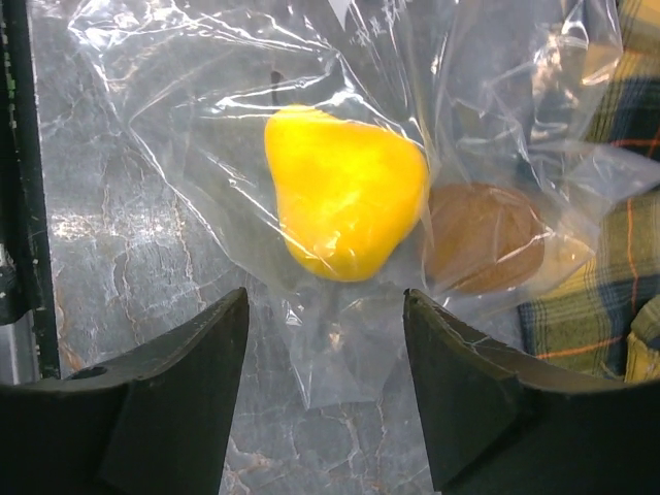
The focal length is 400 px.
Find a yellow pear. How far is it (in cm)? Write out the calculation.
Pixel: (352, 179)
Endpoints: (313, 273), (358, 122)
Size in pixels = sqrt((358 - 313)^2 + (273 - 122)^2) = 158 px
Actual size ≈ 7.3 cm
Depth = focal length * actual size / size in pixels = 400 * 7.3 / 158 = 18.5 cm
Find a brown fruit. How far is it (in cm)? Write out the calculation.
Pixel: (487, 248)
Endpoints: (483, 184), (483, 292)
Size in pixels = 292 - 184 = 108 px
Actual size ≈ 6.8 cm
Depth = focal length * actual size / size in pixels = 400 * 6.8 / 108 = 25.2 cm
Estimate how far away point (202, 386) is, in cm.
9.6
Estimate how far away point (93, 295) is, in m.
0.216
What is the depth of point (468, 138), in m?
0.234
